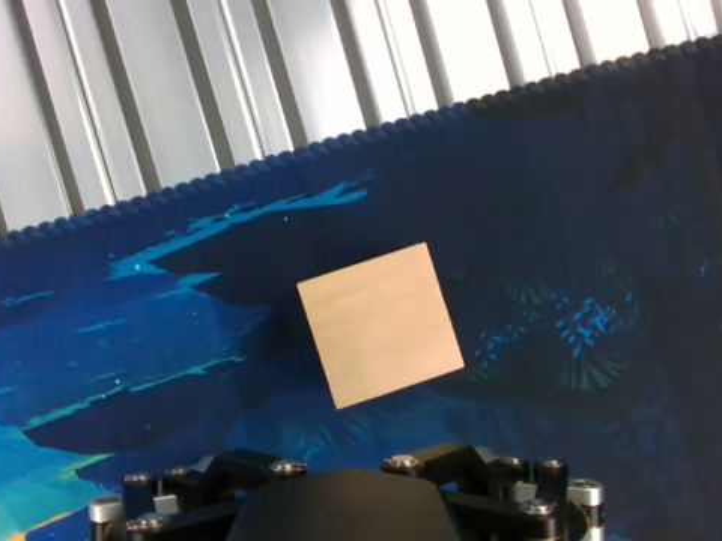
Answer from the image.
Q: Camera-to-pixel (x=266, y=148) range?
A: Around 14.1 in.
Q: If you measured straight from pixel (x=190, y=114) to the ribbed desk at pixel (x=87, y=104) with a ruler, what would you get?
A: Around 2.1 in.
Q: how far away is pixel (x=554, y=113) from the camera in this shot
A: Around 14.6 in.
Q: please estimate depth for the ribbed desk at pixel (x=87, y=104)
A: Around 13.9 in.
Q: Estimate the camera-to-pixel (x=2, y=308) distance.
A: Around 13.7 in.
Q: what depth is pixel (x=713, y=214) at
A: Around 14.8 in.
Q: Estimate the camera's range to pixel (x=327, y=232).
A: Around 14.2 in.
